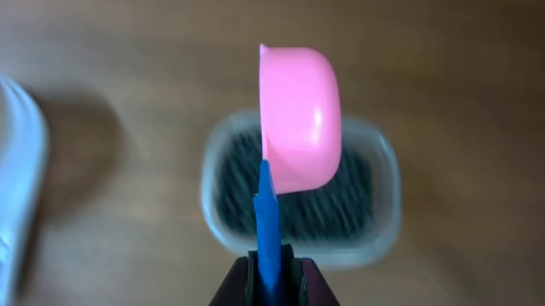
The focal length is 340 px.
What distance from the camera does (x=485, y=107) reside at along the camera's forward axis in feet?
1.250

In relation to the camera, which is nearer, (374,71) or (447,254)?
(447,254)

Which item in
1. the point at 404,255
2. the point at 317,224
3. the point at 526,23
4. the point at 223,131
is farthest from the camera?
the point at 526,23

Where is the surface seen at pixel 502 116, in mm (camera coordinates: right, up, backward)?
(262, 41, -379)

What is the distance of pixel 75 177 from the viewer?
1.117 feet

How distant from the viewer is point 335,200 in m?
0.311

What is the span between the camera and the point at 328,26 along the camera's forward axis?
39.5 centimetres

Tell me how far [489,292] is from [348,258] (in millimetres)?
177

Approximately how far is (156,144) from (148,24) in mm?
142

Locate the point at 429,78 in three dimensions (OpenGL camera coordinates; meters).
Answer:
(0.180, 0.086, -0.386)

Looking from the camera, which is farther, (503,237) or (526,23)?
(526,23)

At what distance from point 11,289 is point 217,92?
0.865 feet

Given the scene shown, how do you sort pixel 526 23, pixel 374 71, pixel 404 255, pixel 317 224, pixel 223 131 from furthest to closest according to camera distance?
1. pixel 526 23
2. pixel 374 71
3. pixel 404 255
4. pixel 317 224
5. pixel 223 131

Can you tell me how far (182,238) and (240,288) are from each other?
0.906 feet

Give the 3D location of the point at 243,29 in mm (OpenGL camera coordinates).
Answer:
(-33, 141, -389)

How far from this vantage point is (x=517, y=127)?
1.238ft

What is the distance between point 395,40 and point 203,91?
0.231 m

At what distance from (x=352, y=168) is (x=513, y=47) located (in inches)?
10.73

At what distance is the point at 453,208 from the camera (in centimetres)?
35.2

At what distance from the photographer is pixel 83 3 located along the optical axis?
15.22 inches

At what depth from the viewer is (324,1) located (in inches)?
15.87

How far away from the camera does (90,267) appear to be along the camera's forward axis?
0.322 metres

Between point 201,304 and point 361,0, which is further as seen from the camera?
point 361,0
